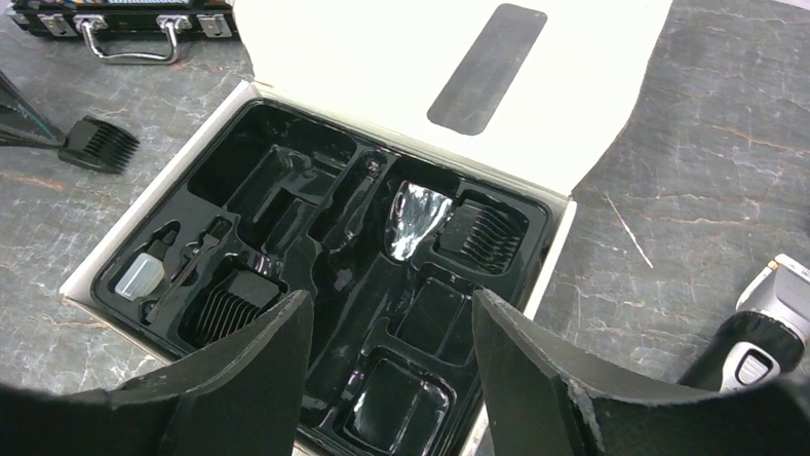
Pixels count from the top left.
> If a scanner moves across this frame left to right, which of the black-and-silver clipper or the black comb attachment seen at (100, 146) gets scanned earlier?
the black comb attachment
> If the centre marker had to be moved to sit on the black-and-silver clipper, should the marker go right or left?
right
> Picture a shutter sliding down over the image from the top. Which gets covered first: the black comb attachment or the black-and-silver clipper?
the black comb attachment
> Scanning sideways across the image, starting from which edge, right or left, would the black comb attachment turn up sooner?
left
